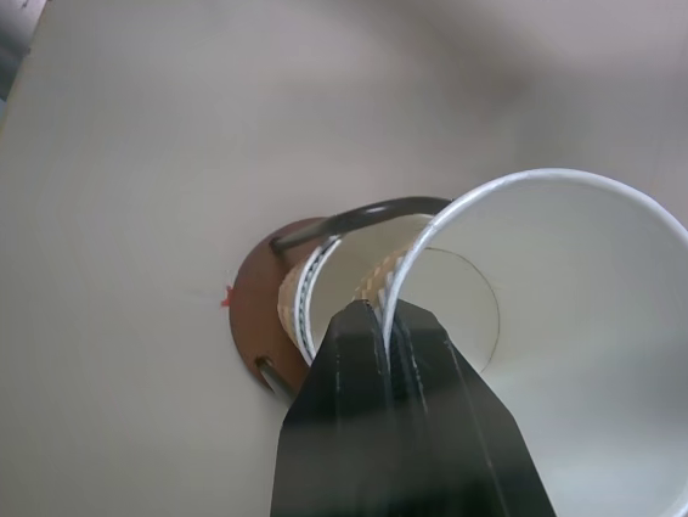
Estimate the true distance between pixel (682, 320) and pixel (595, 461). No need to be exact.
roughly 3 centimeters
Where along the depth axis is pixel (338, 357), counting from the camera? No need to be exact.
7 centimeters.
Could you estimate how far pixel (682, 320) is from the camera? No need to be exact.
The depth is 9 centimeters.
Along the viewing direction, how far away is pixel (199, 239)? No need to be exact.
Approximately 26 centimeters.
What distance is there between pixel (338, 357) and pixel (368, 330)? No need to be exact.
~1 centimeter
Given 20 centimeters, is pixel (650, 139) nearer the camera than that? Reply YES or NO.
NO
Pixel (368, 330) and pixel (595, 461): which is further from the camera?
The farther one is pixel (595, 461).
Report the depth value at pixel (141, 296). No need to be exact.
Approximately 25 centimeters.
